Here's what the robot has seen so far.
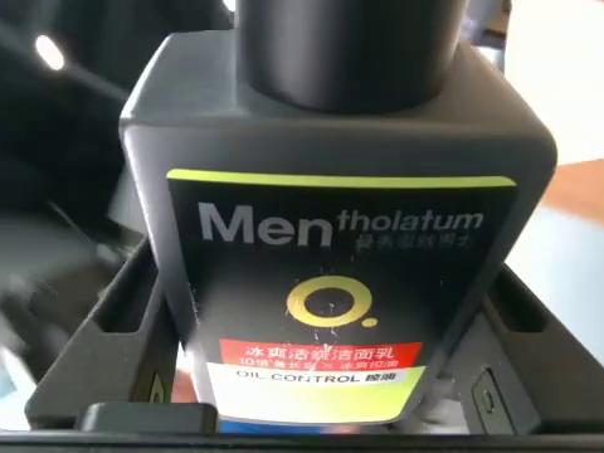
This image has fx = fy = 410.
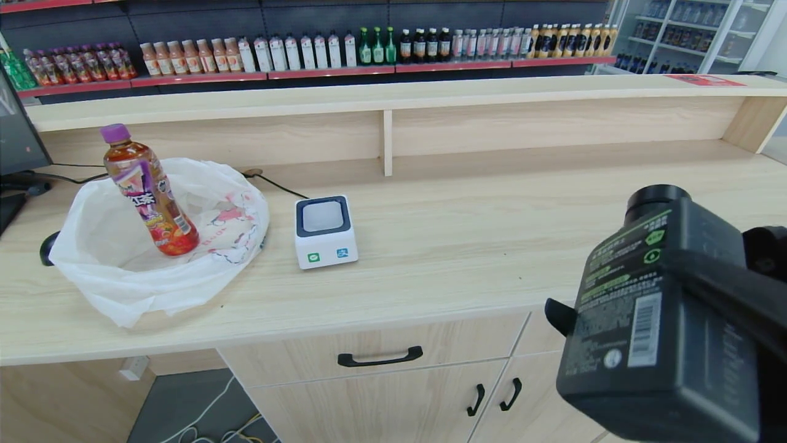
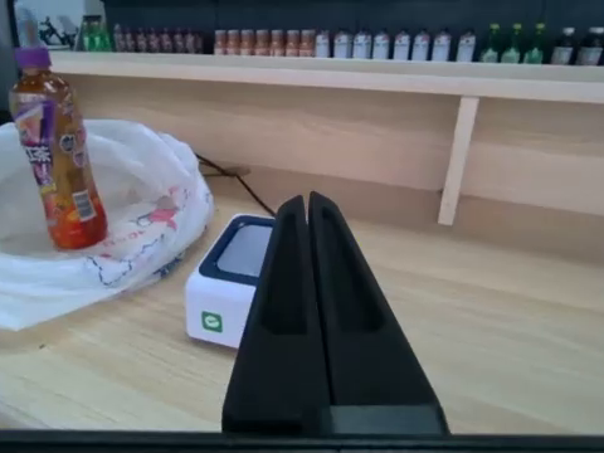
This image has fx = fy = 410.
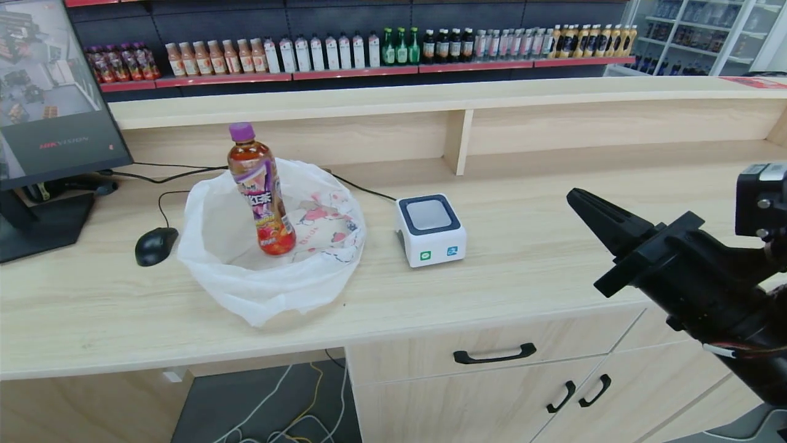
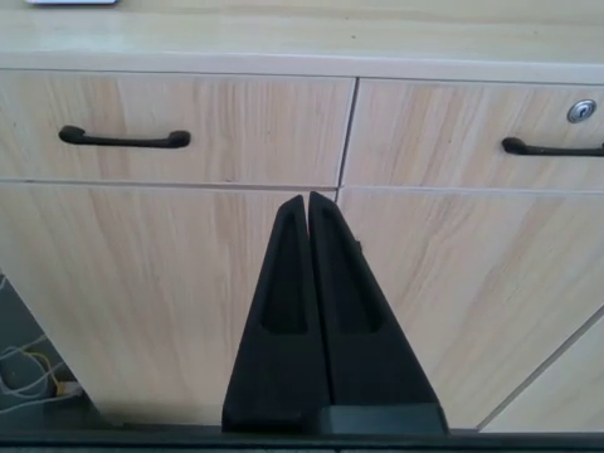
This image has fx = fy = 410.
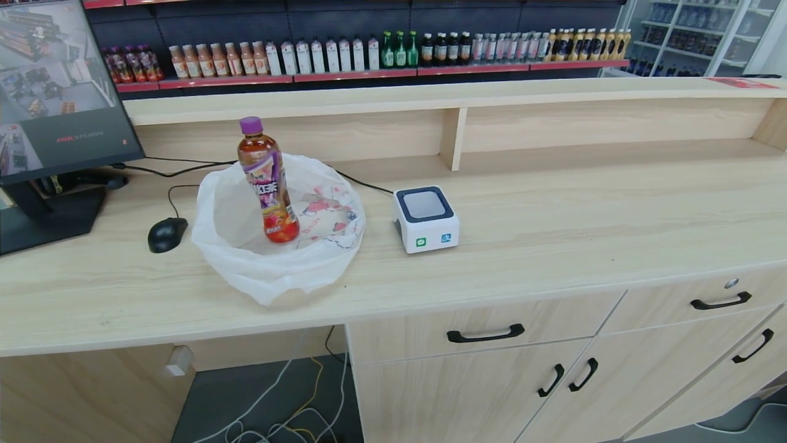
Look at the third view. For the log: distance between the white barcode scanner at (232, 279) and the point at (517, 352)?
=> 251 millimetres
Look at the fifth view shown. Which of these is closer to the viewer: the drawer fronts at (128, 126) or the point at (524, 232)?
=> the drawer fronts at (128, 126)
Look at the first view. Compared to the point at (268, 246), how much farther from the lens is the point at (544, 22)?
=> 544 millimetres
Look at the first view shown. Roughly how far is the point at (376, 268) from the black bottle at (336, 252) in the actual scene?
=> 9 millimetres
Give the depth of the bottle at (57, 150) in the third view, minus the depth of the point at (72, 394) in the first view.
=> 361 millimetres
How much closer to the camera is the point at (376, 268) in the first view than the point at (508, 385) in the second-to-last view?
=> 988 millimetres
